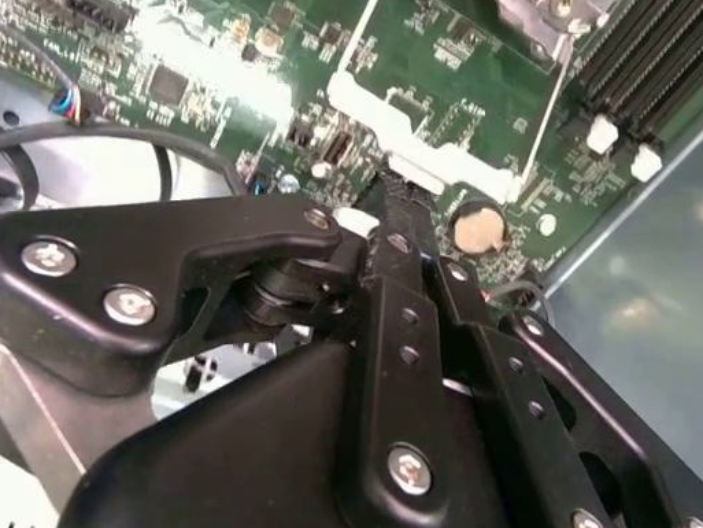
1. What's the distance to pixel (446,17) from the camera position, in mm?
168
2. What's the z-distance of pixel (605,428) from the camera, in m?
0.101
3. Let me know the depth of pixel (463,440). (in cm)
8.4
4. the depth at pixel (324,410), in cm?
7.5
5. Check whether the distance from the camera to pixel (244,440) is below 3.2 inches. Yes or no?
Yes.
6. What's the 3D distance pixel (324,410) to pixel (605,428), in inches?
2.3
